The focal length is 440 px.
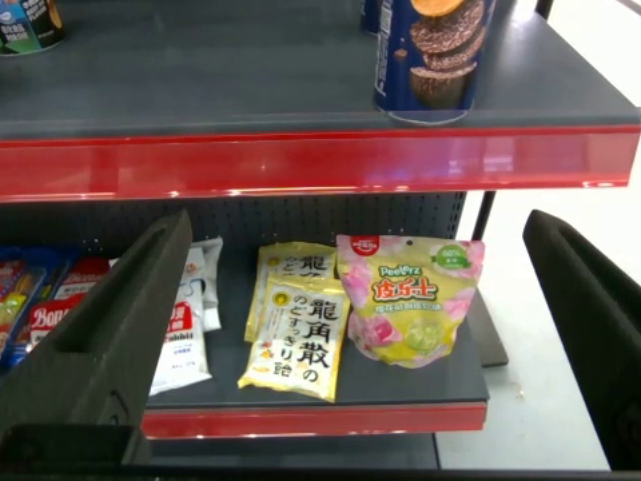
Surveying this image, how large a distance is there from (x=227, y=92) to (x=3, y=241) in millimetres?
678

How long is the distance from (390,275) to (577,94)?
0.992 ft

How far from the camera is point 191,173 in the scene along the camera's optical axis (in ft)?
0.917

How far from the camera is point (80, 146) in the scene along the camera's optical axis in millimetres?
274

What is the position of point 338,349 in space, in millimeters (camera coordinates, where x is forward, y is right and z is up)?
(637, 27, -158)

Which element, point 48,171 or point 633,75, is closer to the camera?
point 48,171

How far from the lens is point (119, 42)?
40.8cm

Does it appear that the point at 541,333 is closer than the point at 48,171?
No

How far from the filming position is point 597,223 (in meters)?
1.592

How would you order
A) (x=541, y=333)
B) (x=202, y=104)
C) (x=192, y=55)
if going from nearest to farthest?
1. (x=202, y=104)
2. (x=192, y=55)
3. (x=541, y=333)

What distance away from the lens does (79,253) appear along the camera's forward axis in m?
0.792

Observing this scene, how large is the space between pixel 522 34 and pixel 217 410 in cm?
56.1

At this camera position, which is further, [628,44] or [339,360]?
[628,44]

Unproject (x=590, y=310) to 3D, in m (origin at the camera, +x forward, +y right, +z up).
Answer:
(0.095, 0.059, -0.015)

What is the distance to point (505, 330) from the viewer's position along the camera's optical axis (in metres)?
1.286

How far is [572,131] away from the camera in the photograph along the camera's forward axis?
11.05 inches

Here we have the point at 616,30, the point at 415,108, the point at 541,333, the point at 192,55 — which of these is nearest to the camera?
the point at 415,108

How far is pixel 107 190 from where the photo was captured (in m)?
0.284

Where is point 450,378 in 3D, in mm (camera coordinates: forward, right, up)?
(627, 186, -197)

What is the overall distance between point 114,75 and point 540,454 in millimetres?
1194

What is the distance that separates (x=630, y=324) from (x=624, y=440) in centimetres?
2.2

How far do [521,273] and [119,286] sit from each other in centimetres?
151.8

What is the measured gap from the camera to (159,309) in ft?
0.342
